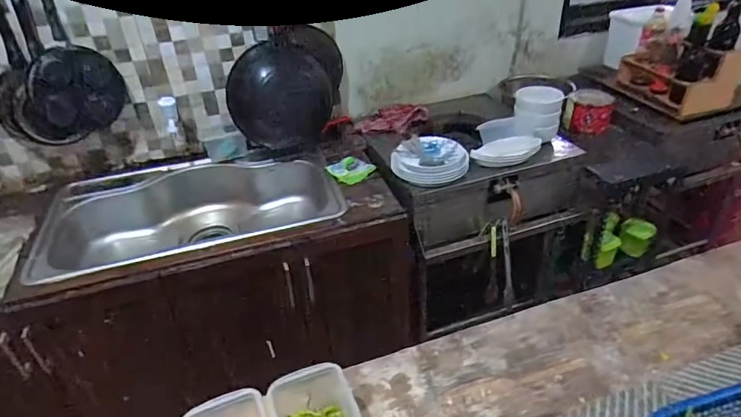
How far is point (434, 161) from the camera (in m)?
1.363
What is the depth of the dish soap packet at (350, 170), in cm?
146.5
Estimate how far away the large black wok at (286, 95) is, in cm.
157.5
